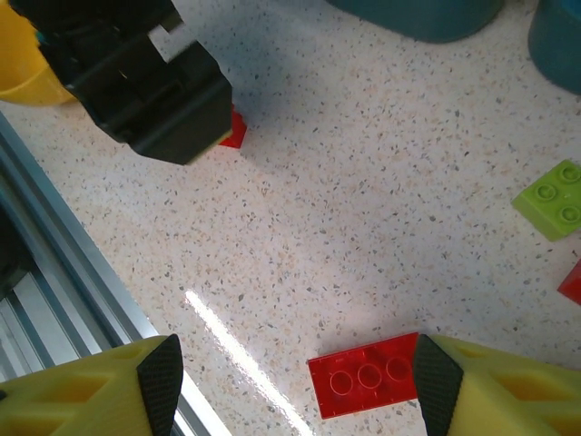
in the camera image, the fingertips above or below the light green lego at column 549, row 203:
below
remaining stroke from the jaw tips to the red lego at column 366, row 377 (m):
0.068
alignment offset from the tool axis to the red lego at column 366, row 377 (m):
right 0.039 / down 0.089
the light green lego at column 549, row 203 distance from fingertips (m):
0.175
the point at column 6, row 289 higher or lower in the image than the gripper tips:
higher
